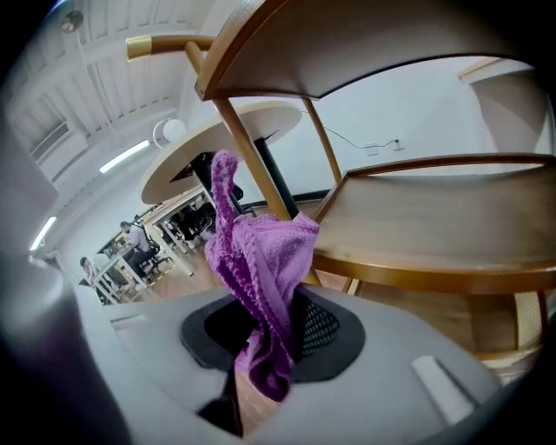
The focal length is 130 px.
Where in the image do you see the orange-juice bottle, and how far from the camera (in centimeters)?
No orange-juice bottle in view.

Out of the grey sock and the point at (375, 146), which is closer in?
No grey sock in view.

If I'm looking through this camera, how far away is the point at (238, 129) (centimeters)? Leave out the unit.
12.2

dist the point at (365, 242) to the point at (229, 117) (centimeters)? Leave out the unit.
20.5

